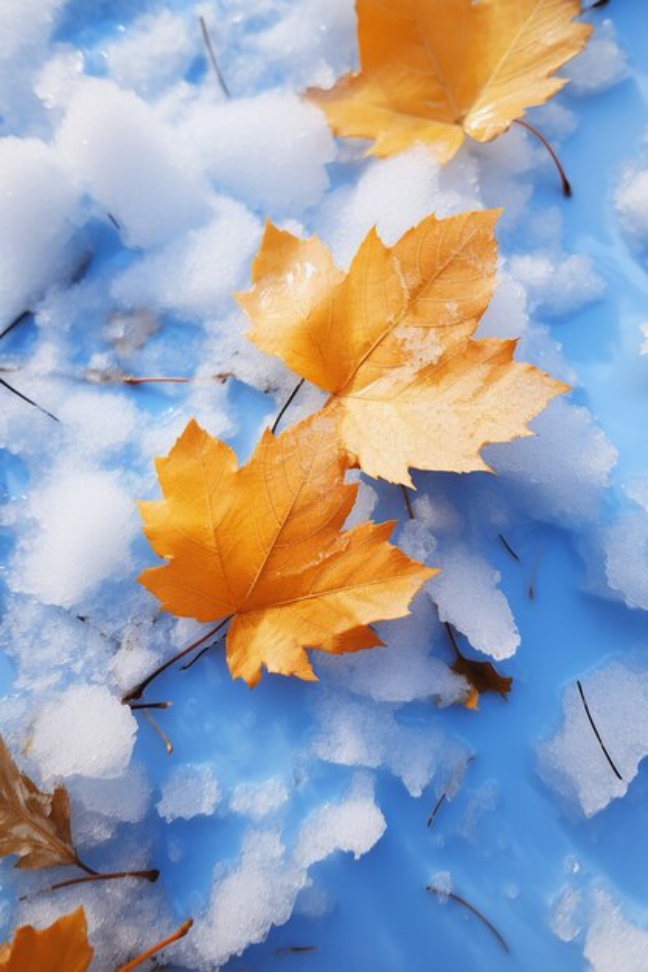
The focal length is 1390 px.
Input: More than 0.06 m wide: is that true of the yellow maple leaf located at (400, 343)?
Output: yes
Input: Give the 3D distance separating the yellow maple leaf located at (400, 343) and the leaf stem located at (98, 878).
Output: roughly 0.179 m
Input: How long does the leaf stem located at (98, 878) measure from end to end?
Output: roughly 0.041 m
